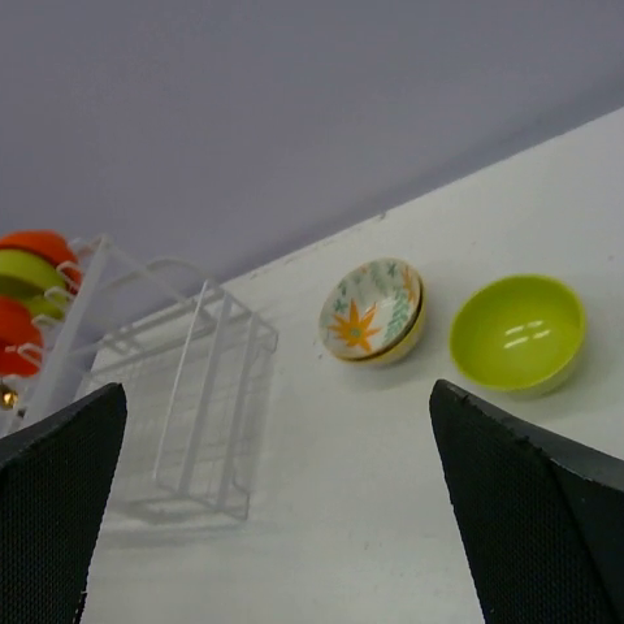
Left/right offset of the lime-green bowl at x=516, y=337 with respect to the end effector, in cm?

Close to 20.9cm right.

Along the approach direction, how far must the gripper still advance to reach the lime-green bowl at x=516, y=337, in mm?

Roughly 196mm.

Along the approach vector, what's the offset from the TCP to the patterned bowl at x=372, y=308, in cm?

29.9cm.

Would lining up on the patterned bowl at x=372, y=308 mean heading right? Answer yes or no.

yes

